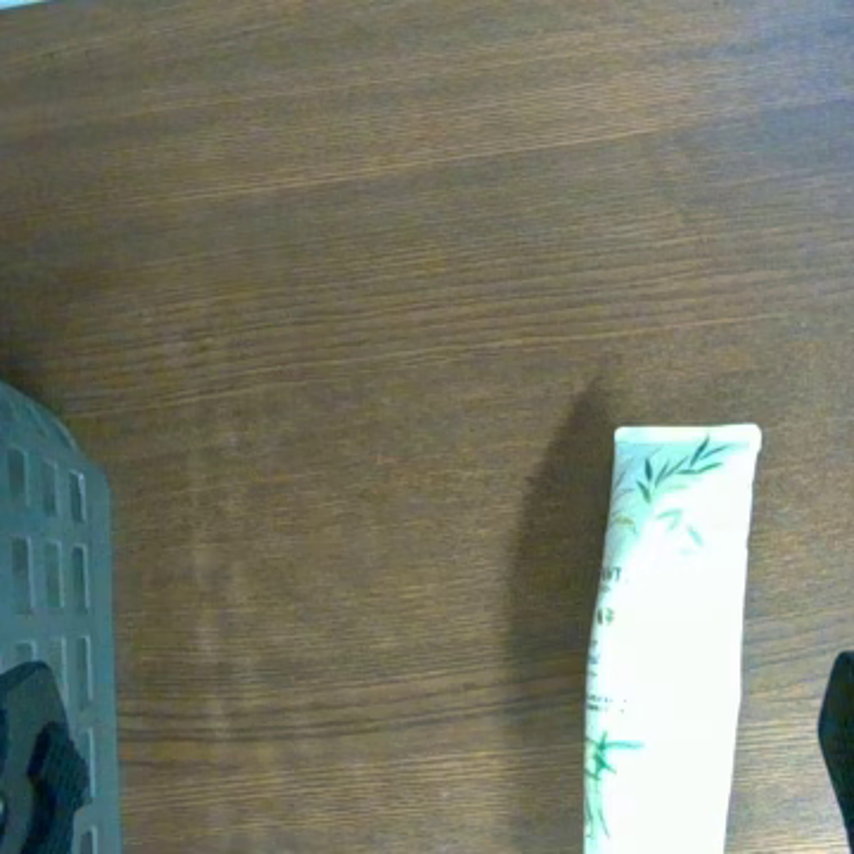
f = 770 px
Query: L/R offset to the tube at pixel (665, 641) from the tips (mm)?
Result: right by 84
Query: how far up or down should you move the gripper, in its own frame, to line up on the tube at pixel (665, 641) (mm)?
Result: down by 132
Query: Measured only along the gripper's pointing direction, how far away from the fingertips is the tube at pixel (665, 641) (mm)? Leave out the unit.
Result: 160
